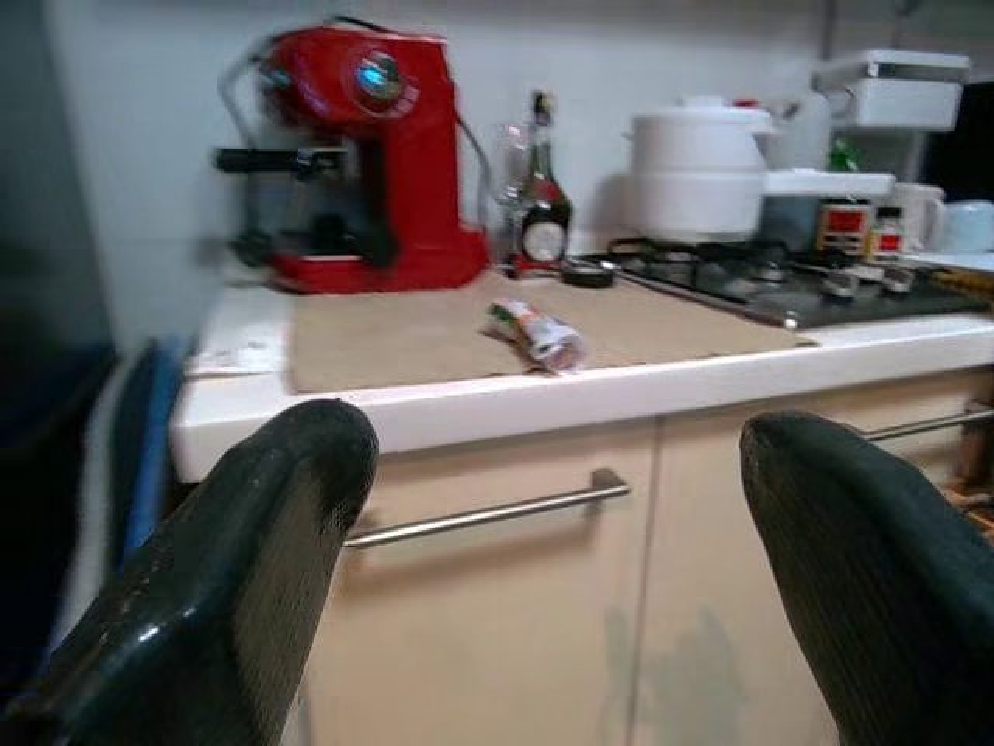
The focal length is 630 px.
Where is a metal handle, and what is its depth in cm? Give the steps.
Location: (490, 512)
Opposite edges: (360, 548), (622, 480)
Size in pixels = √((622 - 360)² + (548 - 480)²) = 271 px
Real size ≈ 20.0 cm
Depth = focal length × real size / size in pixels = 630 × 20.0 / 271 = 46.5 cm
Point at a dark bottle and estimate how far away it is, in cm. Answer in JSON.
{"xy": [541, 210], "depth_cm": 88.3}
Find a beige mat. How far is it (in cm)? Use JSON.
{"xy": [465, 328], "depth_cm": 55.3}
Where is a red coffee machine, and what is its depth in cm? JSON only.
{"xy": [350, 157], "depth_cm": 76.3}
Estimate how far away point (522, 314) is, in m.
0.495
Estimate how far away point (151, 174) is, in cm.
82.0
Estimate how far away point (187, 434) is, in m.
0.363
